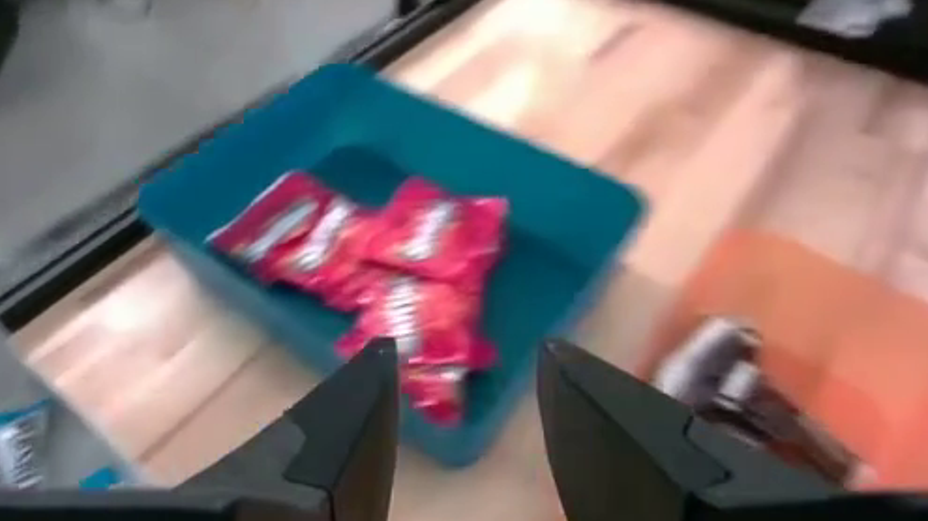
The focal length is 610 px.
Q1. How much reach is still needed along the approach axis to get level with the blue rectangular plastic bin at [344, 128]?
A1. Around 39 centimetres.

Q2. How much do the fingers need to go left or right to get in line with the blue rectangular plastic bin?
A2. Left by 7 centimetres.

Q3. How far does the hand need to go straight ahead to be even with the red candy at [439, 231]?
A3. Around 28 centimetres.

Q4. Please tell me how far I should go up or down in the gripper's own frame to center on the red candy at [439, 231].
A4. Down by 6 centimetres.

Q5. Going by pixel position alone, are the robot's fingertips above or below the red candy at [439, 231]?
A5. Below.

